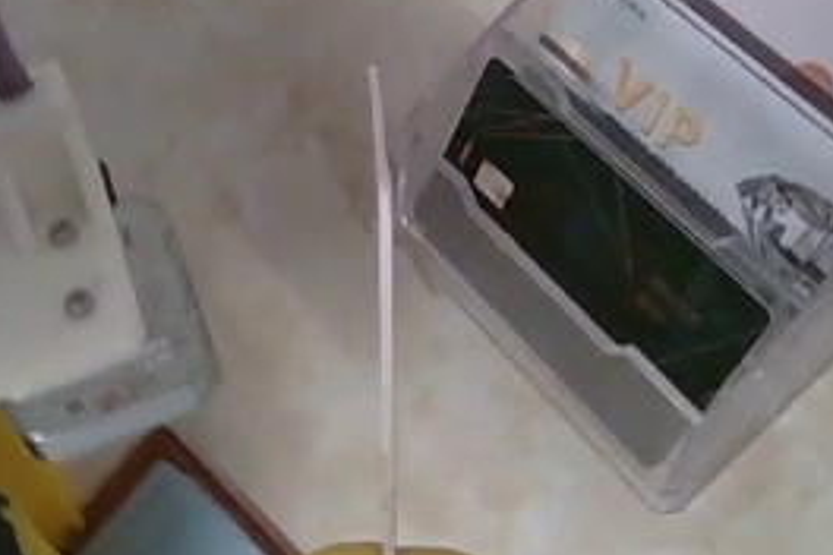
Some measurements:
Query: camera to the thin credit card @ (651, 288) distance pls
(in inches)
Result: 11.2 inches from the camera.
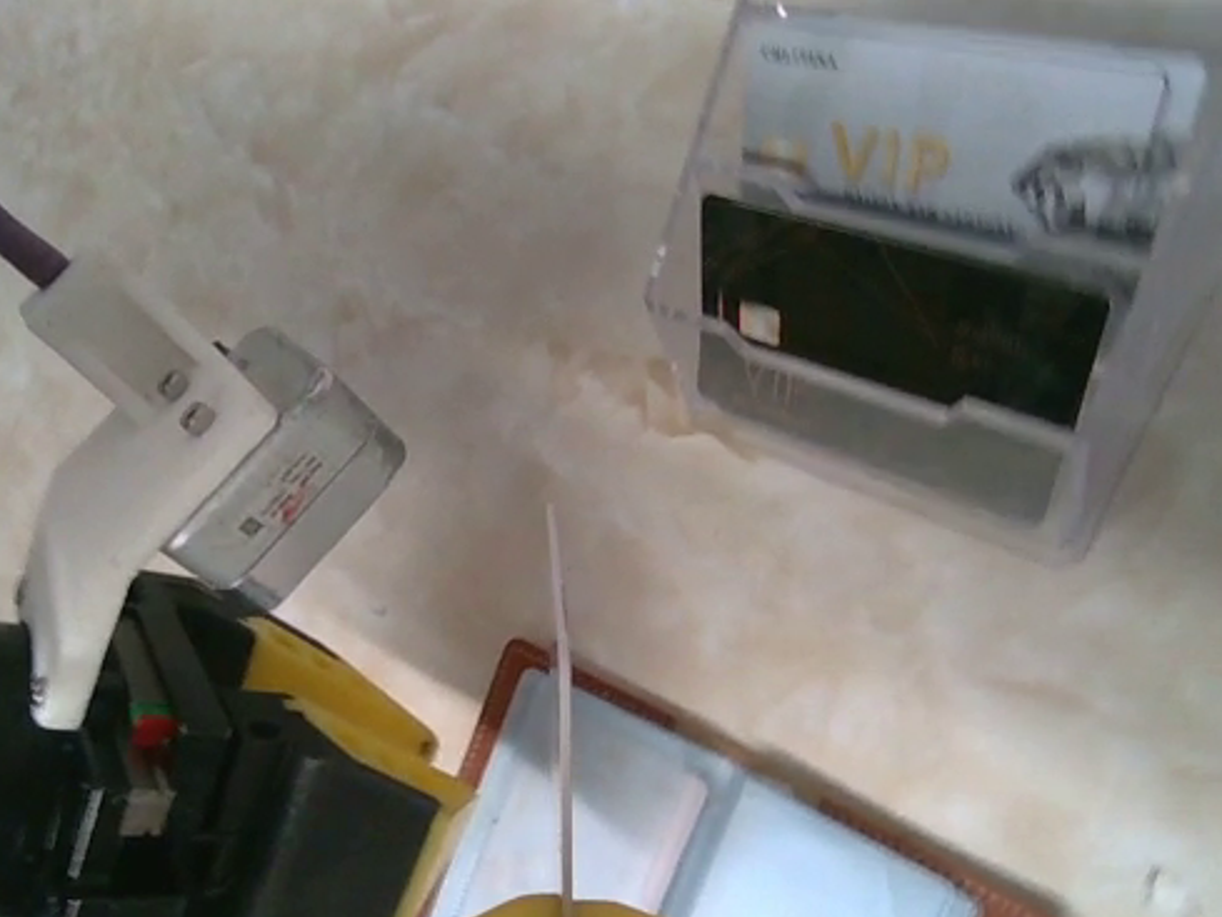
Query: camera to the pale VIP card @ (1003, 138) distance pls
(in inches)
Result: 7.4 inches from the camera.
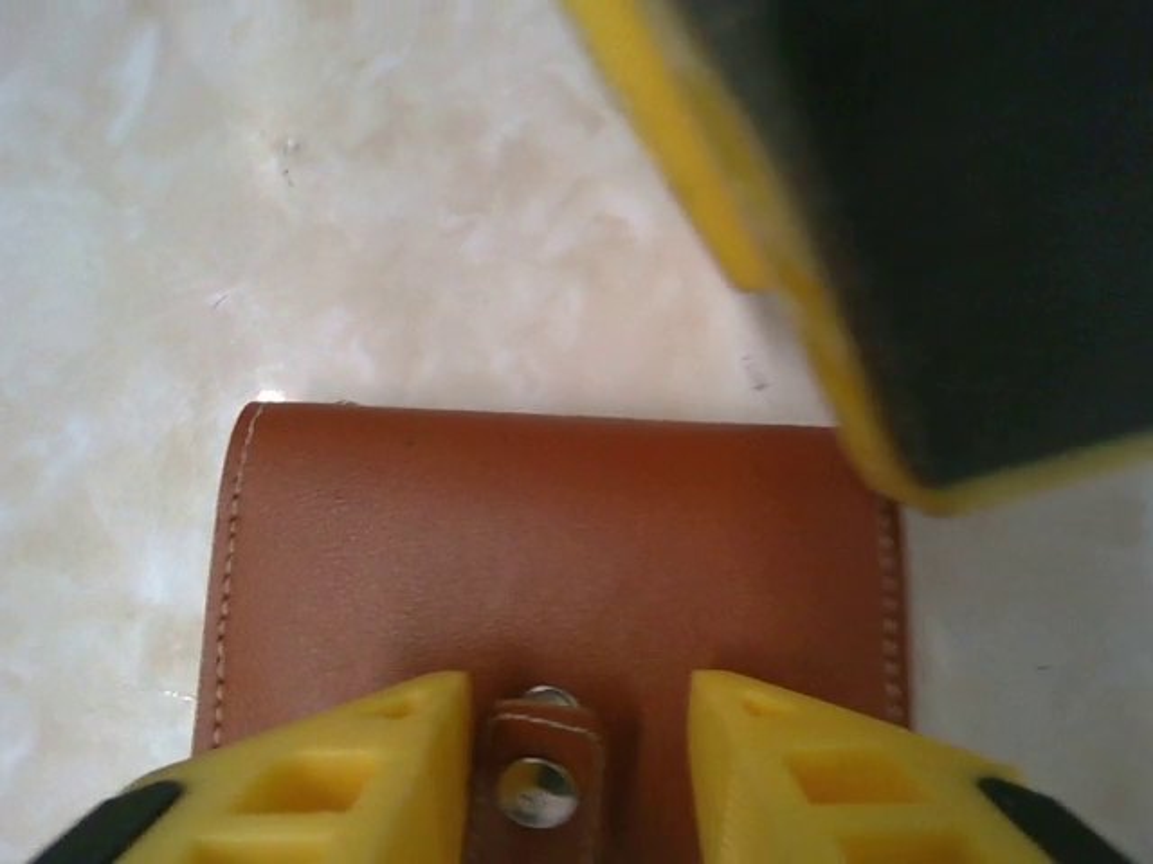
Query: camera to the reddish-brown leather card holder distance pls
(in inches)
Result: 4.0 inches from the camera.
